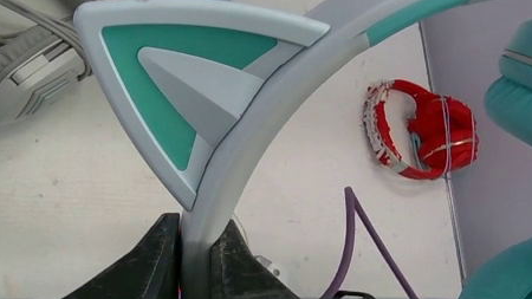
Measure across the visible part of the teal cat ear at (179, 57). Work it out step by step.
Real span ≈ 3.9 cm
Opposite edges: (105, 1), (247, 110)
Apparent span = √((247 − 105)² + (110 − 1)²) = 179 px
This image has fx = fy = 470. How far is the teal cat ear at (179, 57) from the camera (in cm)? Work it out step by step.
Depth = focal length × real span / apparent span = 470 × 3.9 / 179 = 10.2 cm
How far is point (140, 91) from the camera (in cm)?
10.6
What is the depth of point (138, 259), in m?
0.104
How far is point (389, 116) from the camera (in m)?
0.743
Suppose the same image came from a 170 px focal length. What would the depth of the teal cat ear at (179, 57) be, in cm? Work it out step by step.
Depth = focal length × real span / apparent span = 170 × 3.9 / 179 = 3.7 cm
